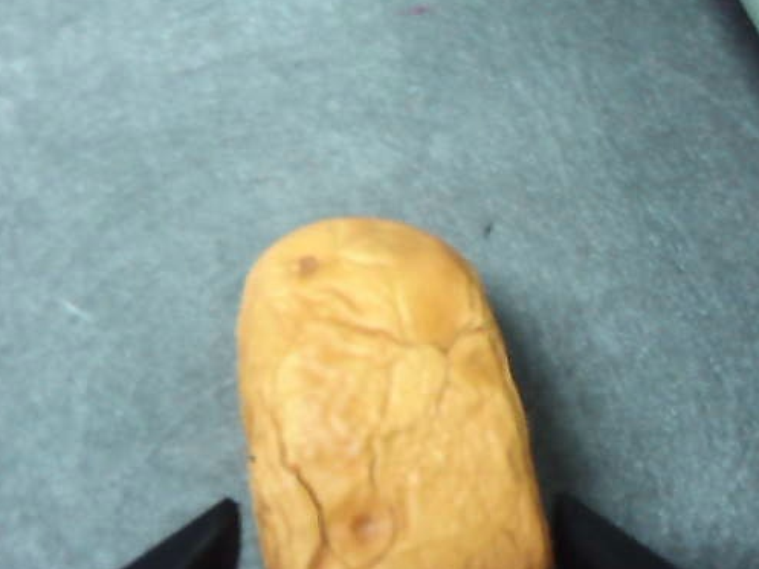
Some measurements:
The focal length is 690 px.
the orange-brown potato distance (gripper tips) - 27 mm
